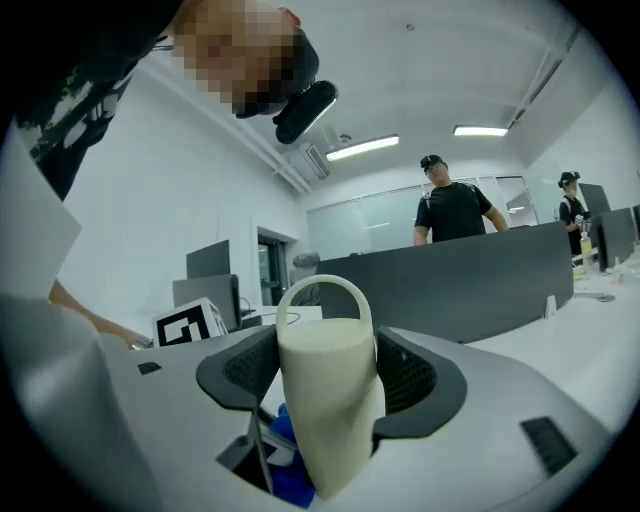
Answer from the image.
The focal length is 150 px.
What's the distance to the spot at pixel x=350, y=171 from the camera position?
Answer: 284cm
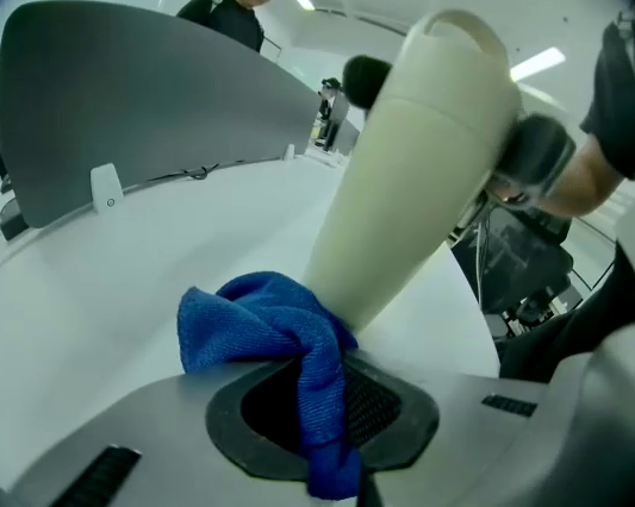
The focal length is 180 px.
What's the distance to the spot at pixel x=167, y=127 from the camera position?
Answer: 19cm
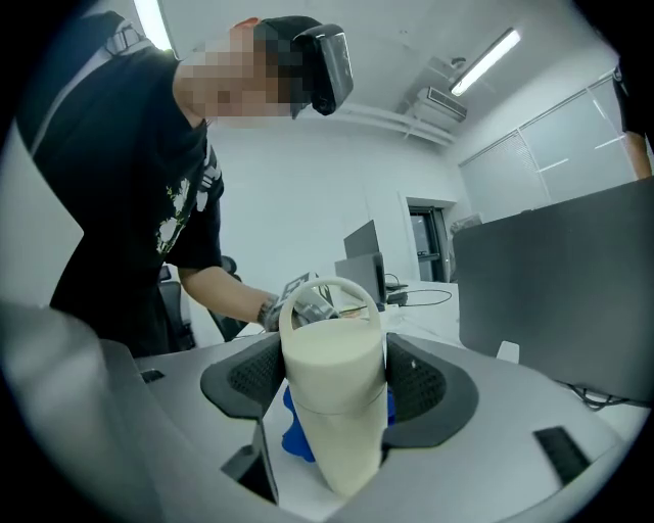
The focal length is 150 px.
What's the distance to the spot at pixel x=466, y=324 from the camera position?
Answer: 24cm
